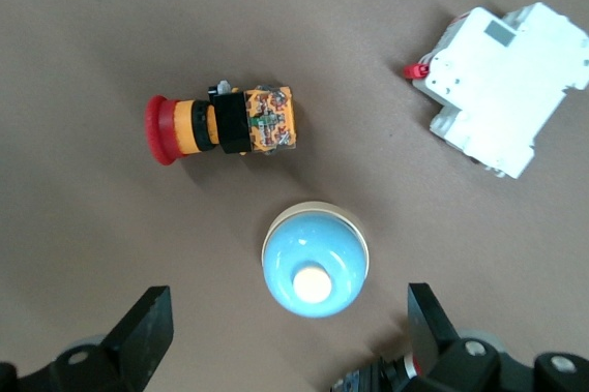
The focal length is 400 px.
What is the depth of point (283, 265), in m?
0.212
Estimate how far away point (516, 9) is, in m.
0.219
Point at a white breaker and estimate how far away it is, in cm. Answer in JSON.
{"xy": [501, 73], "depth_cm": 19.1}
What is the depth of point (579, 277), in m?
0.241
